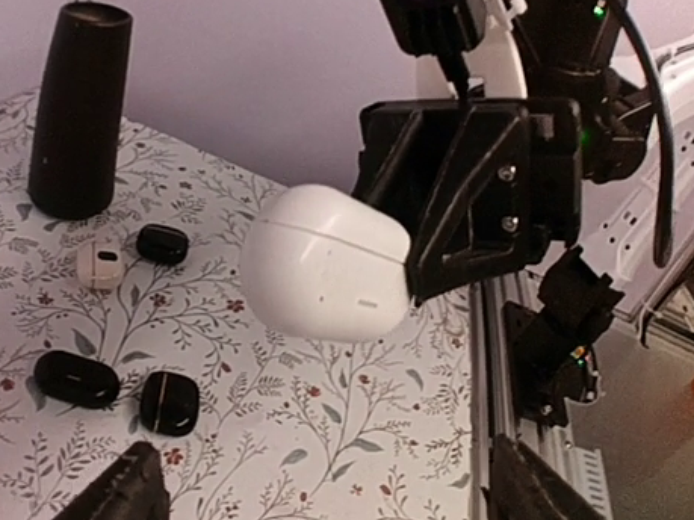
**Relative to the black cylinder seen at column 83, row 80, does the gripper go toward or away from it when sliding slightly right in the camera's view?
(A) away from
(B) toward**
A

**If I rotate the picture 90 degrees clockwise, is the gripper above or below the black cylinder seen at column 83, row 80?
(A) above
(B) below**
B

